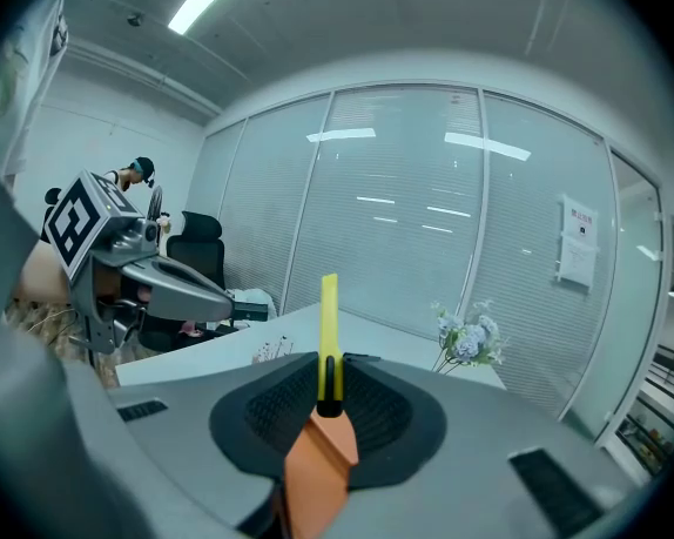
| farthest of the knife @ column 329, row 327 and the surface at column 288, row 242 | the surface at column 288, row 242 |
| distance camera to the surface at column 294, row 213 | 1.23 meters |
| the surface at column 240, row 230 camera depth | 1.49 meters |
| camera-to-surface at column 273, row 243 distance | 1.32 meters |
| the surface at column 243, row 305 or the surface at column 288, row 108 nearer camera | the surface at column 243, row 305 |
| the knife @ column 329, row 327 / the surface at column 316, row 270 distance | 1.05 meters |
